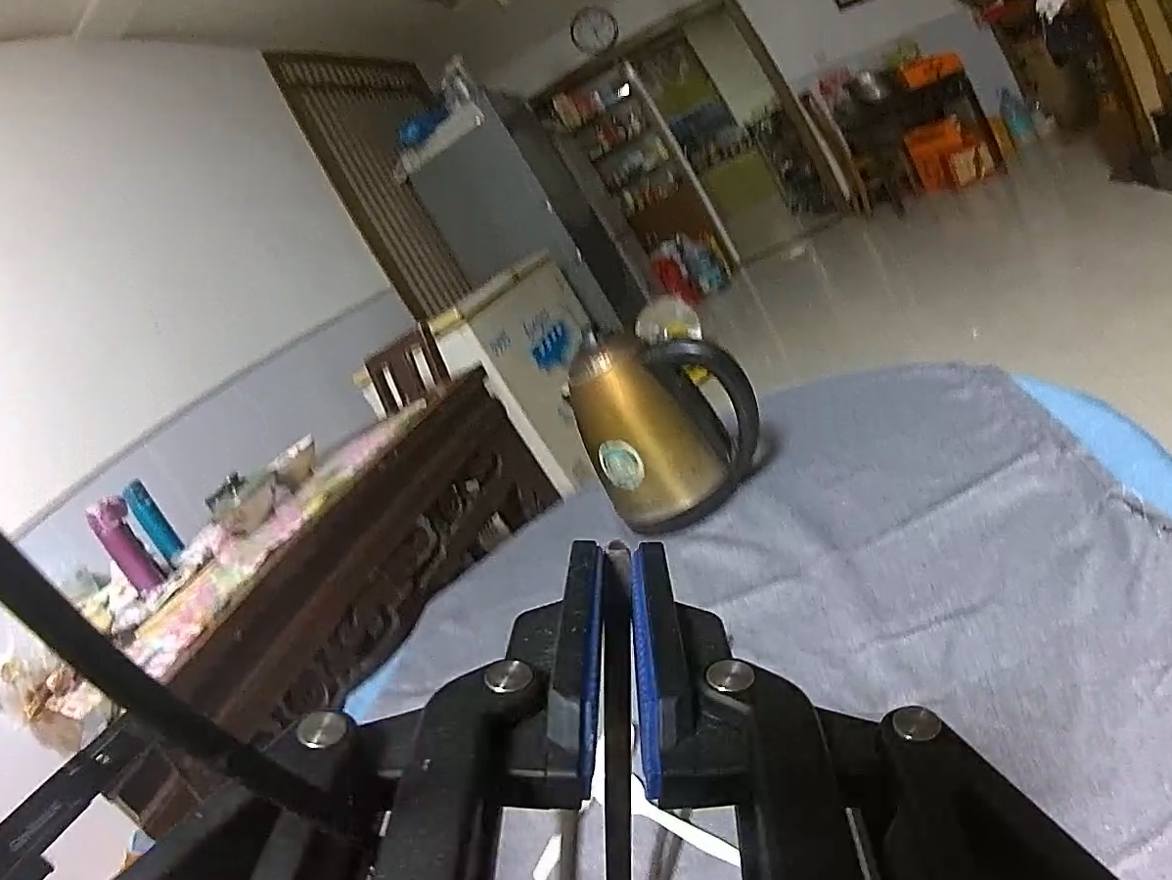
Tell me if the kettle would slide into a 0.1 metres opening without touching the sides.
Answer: no
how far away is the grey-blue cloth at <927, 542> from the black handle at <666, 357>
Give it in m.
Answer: 0.315
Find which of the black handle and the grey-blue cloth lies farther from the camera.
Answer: black handle
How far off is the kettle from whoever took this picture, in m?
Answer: 0.622
